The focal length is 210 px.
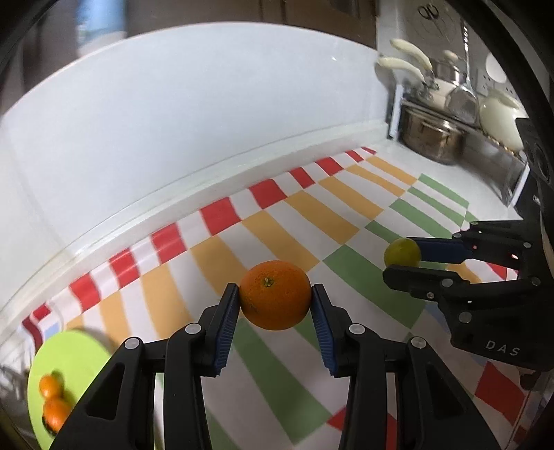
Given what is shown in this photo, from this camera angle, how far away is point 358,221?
25.9cm

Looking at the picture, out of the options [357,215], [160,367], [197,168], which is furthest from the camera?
[357,215]

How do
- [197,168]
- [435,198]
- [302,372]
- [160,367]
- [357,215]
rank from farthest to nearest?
[435,198], [357,215], [197,168], [302,372], [160,367]

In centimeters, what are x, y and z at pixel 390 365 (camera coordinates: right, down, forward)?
(4.4, 4.9, 6.0)

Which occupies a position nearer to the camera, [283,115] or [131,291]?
[131,291]

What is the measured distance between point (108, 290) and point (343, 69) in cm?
50.7

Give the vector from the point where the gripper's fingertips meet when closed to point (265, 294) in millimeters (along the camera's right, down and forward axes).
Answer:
(-4, -3, -22)

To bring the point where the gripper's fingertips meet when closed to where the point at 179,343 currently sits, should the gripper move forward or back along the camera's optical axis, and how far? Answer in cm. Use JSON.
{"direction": "back", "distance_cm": 6.5}

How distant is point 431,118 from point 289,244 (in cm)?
47.5

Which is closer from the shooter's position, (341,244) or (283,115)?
(341,244)

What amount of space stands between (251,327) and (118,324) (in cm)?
14.6

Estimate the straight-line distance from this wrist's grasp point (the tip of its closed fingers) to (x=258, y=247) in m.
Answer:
0.109

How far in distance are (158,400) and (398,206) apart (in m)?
0.371

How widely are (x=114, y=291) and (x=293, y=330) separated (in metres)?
0.210

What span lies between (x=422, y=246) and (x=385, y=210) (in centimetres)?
15.2

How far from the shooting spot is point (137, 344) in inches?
2.43

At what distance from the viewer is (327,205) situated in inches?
11.19

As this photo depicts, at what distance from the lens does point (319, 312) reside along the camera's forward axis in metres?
0.097

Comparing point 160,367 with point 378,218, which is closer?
point 160,367

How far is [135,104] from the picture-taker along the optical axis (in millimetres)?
152

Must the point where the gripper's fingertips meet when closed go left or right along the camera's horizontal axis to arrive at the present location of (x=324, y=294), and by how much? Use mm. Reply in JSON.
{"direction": "right", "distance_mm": 27}

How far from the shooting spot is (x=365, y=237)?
238 mm

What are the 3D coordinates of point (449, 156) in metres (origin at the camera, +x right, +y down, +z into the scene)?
(0.445, -0.200, 0.378)

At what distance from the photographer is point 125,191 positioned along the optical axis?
0.645ft

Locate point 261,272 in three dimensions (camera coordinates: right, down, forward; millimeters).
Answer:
(-7, 21, 116)

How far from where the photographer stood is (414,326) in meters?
0.153

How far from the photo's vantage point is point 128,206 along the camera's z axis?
0.208m
